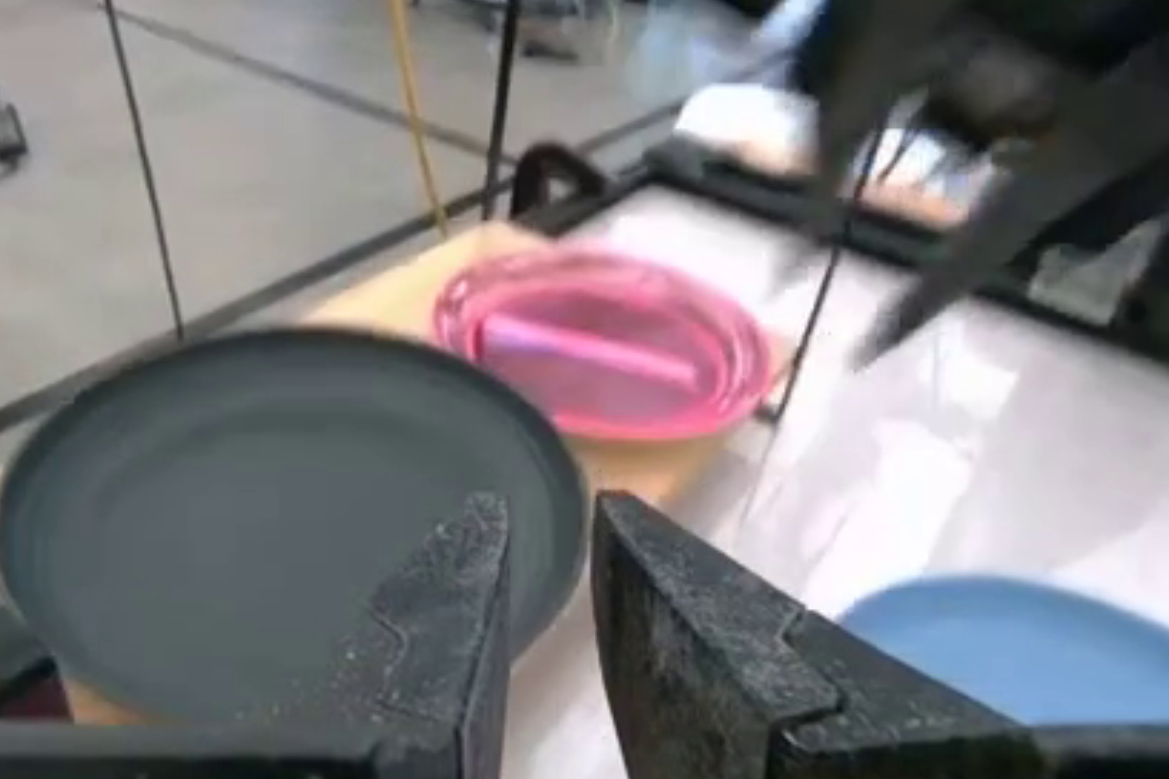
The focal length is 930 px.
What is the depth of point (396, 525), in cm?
33.7
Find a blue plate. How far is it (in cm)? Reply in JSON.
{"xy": [1041, 651], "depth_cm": 35.8}
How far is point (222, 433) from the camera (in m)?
0.356
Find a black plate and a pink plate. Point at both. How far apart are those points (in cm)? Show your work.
Black plate: at (244, 479), depth ≈ 34.3 cm
Pink plate: at (600, 330), depth ≈ 45.3 cm
Offset in the image plane ≈ 15.8 cm
Depth offset = 45.3 - 34.3 = 11.0 cm
Total distance = √(offset in the image plane² + depth offset²) = √(15.8² + 11.0²) = 19.3 cm
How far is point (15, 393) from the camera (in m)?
1.807
